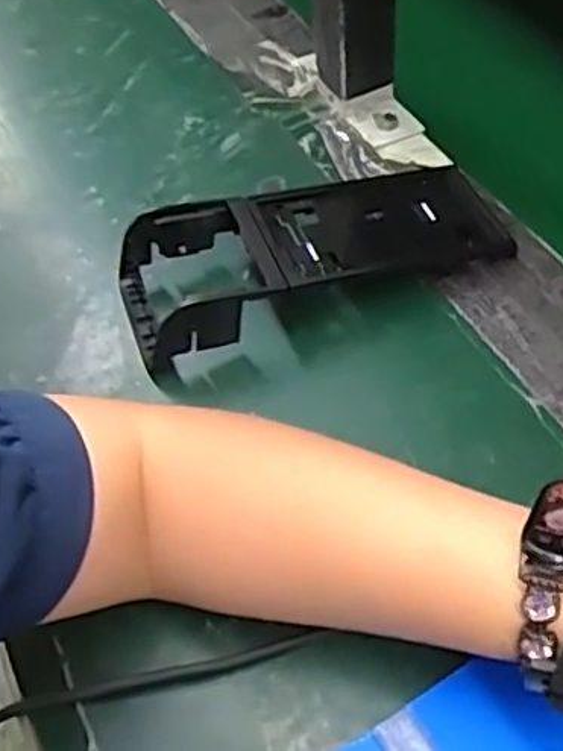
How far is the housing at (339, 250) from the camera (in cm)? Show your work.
Edges: (125, 310), (469, 180)
Real span ~ 20.4 cm
Apparent span = sqrt((469 - 125)**2 + (310 - 180)**2) = 368 px
Focal length ~ 860 px
Depth = focal length * real span / apparent span = 860 * 20.4 / 368 = 47.7 cm
